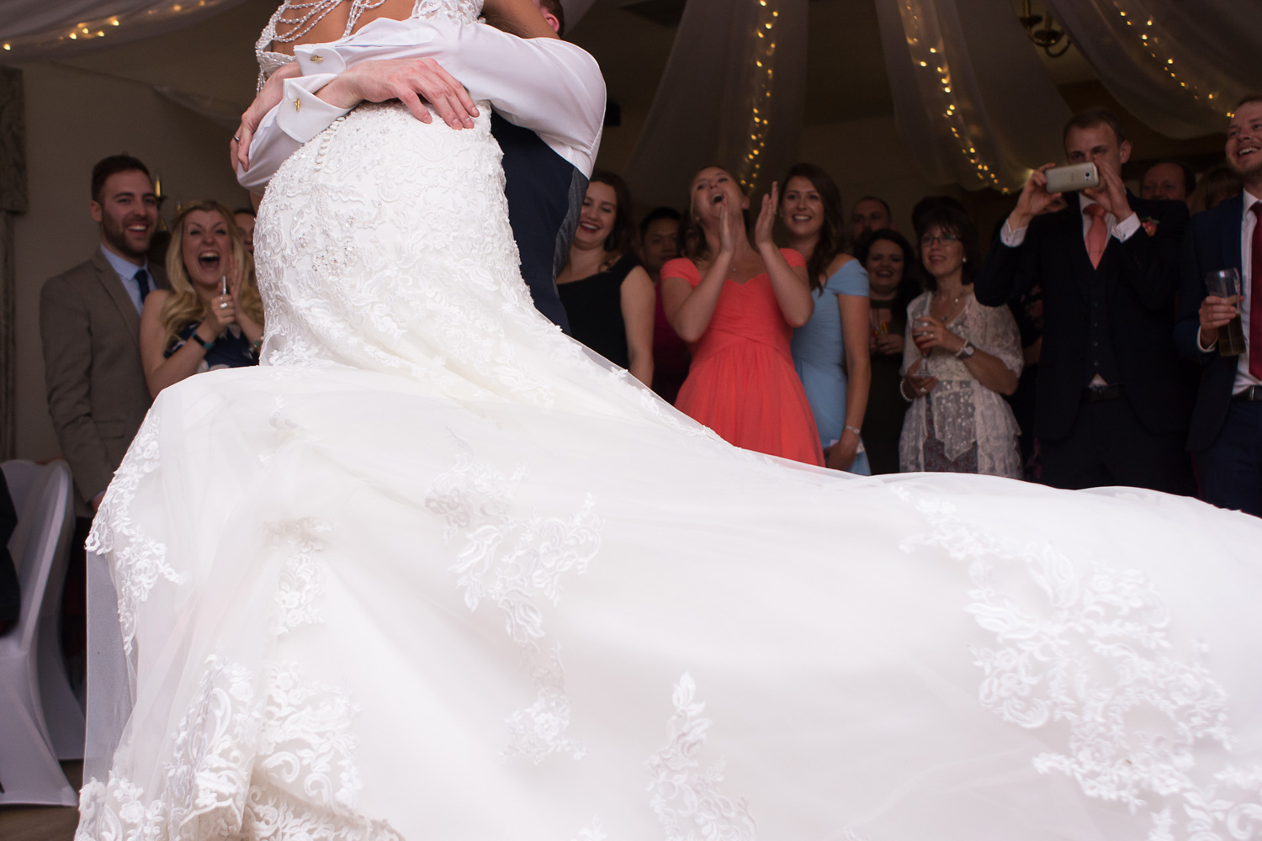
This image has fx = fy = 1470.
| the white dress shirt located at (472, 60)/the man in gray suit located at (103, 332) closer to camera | white dress shirt |
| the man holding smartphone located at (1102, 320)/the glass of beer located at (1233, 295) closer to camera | glass of beer |
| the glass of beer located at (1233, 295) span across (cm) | 7.3 |
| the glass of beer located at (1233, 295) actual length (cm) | 17.9 |
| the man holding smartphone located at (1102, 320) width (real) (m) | 0.452 |
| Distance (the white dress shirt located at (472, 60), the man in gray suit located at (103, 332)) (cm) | 206.7 |
